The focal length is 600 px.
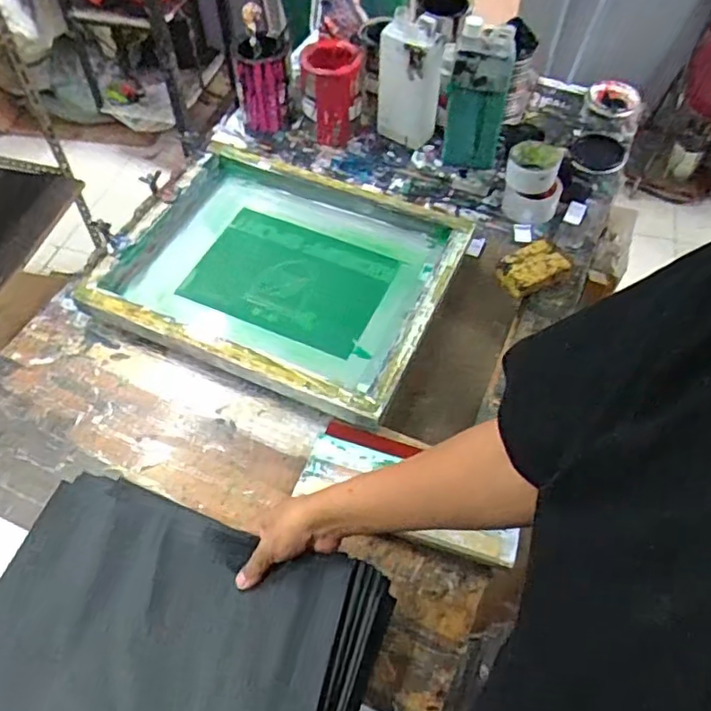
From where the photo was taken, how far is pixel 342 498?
1.997ft

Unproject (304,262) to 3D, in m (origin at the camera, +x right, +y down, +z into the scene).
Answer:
(-0.085, -0.153, 0.991)

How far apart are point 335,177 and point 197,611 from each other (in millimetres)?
774

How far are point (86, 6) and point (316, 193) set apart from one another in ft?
5.11

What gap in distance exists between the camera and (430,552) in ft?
2.37

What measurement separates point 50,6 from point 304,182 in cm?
159.4

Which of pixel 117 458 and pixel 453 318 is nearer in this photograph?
pixel 117 458

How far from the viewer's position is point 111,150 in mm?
2601

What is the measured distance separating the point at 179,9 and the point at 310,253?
61.02 inches

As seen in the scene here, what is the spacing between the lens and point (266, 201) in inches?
41.54

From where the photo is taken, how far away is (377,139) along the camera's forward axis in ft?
3.79

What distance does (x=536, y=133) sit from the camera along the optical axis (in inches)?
49.88

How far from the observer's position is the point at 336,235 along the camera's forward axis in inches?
41.22

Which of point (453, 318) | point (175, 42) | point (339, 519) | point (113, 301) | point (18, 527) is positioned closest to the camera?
point (339, 519)

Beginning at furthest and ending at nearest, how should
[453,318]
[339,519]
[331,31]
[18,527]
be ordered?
[331,31], [453,318], [18,527], [339,519]

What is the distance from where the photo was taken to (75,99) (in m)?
2.40

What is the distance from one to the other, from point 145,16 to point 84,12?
0.710 ft

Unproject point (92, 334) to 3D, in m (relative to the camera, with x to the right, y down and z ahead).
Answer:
(-0.401, -0.032, 0.915)

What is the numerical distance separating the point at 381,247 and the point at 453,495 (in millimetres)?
581

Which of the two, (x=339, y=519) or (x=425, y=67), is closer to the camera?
(x=339, y=519)

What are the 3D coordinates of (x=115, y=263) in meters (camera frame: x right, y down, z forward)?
(-0.379, -0.145, 0.946)

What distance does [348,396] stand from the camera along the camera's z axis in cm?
80.1

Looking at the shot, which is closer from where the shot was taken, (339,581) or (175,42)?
(339,581)
